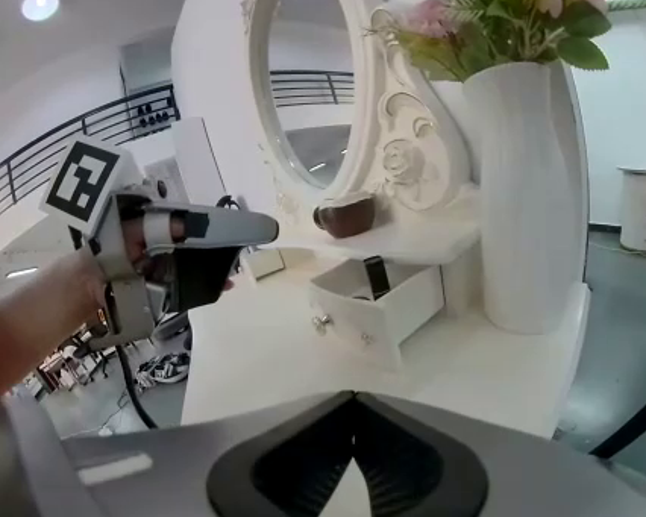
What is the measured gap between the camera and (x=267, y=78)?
641 mm

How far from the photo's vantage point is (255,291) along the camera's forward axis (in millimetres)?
596

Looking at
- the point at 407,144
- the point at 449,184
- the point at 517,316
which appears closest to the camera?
the point at 517,316

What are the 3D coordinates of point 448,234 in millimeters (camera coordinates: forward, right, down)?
(231, 138, -29)

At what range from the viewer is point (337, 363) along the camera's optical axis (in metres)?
0.234

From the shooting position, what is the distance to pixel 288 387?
223 mm

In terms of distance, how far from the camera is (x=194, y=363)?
34.1 cm

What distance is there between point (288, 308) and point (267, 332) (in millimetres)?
74

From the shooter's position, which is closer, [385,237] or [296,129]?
[385,237]

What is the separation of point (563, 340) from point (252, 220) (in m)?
0.298

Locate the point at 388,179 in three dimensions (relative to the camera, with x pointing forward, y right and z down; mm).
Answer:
(338, 99, -124)

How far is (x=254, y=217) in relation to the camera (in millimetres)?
181

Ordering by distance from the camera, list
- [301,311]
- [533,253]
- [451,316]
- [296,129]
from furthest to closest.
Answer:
[296,129]
[301,311]
[451,316]
[533,253]

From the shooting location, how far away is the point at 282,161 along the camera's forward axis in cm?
68.8

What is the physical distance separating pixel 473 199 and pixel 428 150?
9.4 cm

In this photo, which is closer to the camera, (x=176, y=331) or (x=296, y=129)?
(x=296, y=129)

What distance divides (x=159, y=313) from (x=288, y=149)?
65.7 cm

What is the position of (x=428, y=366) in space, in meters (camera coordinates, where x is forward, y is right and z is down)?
(0.183, 0.097, 0.100)

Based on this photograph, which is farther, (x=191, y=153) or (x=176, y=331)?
(x=176, y=331)

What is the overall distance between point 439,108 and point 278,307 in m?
0.428

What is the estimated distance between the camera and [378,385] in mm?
184

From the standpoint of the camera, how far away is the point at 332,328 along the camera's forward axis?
0.799ft

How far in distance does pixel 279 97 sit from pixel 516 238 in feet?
2.518
